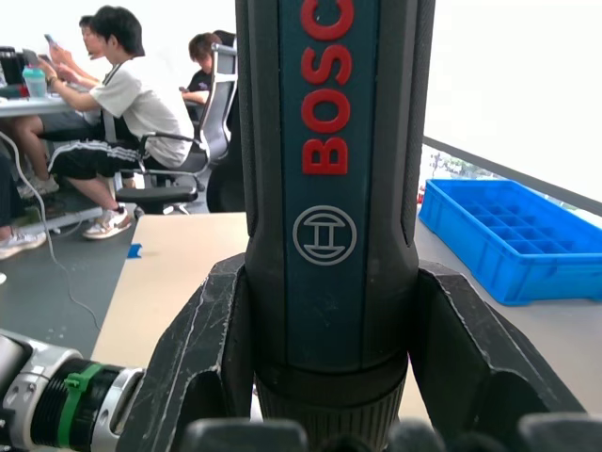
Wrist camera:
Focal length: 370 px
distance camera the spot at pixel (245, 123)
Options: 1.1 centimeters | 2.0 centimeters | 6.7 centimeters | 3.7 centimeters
6.7 centimeters
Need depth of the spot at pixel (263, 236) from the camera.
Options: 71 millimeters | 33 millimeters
71 millimeters
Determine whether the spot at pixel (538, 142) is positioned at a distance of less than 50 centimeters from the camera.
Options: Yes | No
No
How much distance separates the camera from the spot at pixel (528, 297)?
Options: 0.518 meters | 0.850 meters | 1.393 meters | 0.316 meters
0.518 meters
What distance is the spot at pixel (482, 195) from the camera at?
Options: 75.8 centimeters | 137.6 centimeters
75.8 centimeters
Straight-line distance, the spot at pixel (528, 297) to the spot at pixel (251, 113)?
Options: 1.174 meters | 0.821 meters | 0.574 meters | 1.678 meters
0.574 meters
